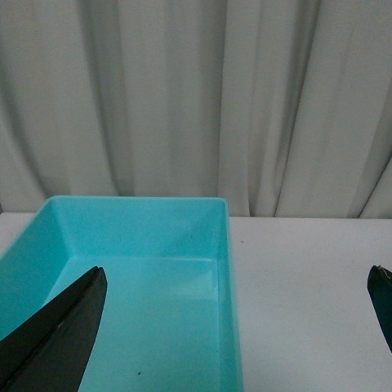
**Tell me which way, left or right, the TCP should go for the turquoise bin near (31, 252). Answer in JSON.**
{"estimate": "left"}

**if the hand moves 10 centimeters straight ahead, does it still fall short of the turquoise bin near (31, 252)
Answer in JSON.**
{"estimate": true}

